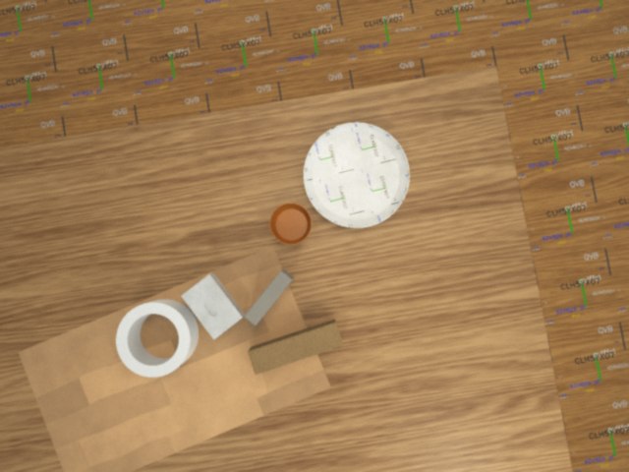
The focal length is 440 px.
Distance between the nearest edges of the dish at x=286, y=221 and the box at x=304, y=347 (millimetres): 130 mm
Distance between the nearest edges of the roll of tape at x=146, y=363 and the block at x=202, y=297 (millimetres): 11 mm
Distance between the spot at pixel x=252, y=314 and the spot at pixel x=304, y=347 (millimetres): 96 mm
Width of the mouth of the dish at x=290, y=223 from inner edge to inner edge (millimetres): 63 mm
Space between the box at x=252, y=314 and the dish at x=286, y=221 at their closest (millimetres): 39 mm
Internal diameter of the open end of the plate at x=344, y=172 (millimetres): 164 mm
